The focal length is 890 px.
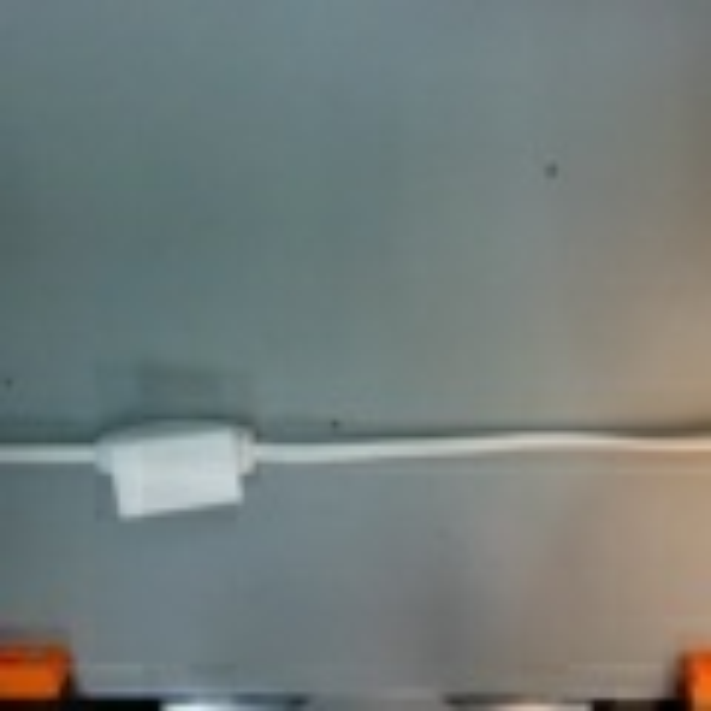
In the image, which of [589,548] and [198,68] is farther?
[589,548]

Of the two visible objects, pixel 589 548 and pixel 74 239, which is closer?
pixel 74 239

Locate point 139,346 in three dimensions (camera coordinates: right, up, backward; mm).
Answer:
(-91, 14, -334)

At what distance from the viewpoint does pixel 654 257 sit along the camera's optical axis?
1.060ft

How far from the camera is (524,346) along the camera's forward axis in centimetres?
33.4

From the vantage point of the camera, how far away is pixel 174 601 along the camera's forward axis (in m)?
0.376

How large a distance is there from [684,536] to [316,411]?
0.156 metres

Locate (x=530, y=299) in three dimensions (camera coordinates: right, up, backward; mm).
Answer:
(53, 31, -328)

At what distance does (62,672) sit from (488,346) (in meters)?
0.227

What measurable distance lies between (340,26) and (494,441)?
0.517 ft

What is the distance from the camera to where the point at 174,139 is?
30.5 cm

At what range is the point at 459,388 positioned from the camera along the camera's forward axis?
33.9 centimetres

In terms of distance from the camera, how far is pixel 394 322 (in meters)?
0.330

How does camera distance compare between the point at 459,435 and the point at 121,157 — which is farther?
the point at 459,435

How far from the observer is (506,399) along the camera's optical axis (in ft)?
1.121

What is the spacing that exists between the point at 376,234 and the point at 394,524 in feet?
0.390

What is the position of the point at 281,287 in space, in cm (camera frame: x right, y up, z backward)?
(-3.7, 3.5, -32.5)

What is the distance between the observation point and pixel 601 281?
326 millimetres

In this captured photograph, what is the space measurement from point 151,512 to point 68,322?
0.076 m

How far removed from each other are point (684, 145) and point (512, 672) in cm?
22.5

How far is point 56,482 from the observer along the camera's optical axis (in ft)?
1.172
